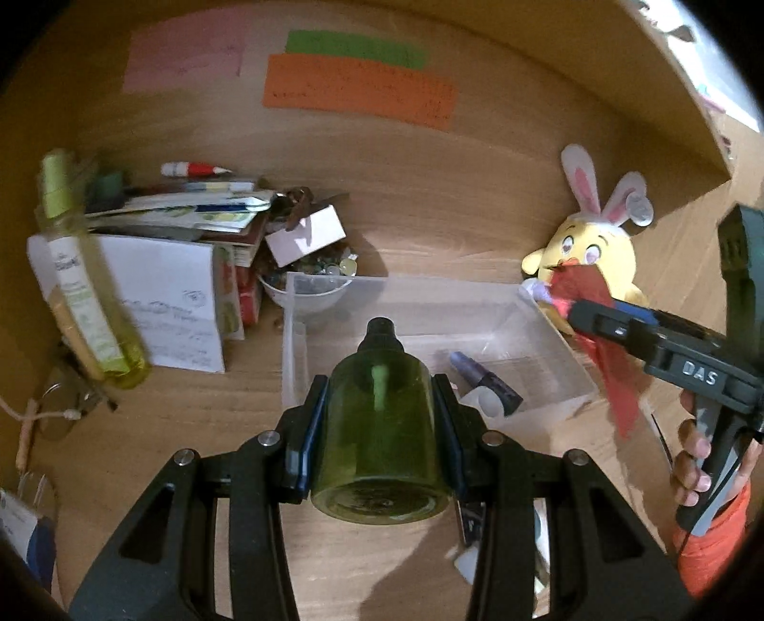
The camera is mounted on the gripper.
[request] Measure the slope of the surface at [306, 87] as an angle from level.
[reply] About 89 deg.
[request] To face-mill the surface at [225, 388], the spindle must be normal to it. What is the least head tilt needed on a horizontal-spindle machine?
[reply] About 90 deg.
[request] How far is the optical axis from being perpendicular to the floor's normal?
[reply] About 39 deg.
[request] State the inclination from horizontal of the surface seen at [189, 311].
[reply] About 89 deg.
